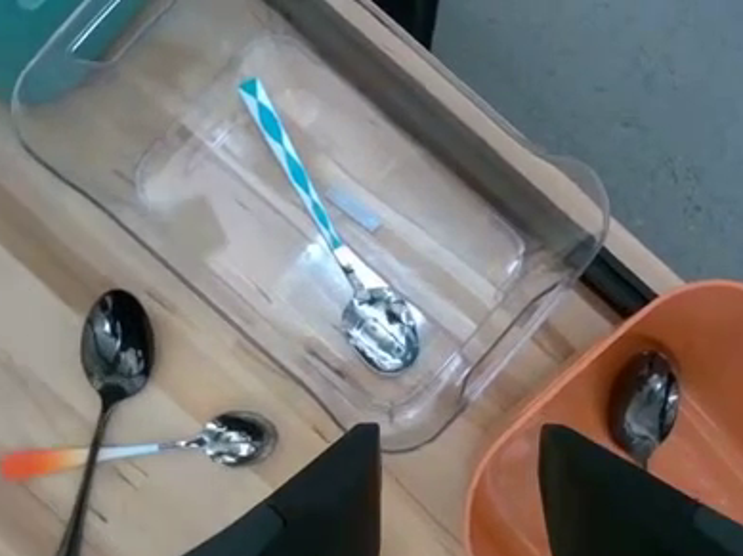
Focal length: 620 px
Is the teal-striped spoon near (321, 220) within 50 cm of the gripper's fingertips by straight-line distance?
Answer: Yes
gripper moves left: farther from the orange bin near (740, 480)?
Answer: Yes
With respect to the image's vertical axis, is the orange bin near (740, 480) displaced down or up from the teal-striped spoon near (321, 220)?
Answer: Down
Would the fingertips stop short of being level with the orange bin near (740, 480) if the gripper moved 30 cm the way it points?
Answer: No
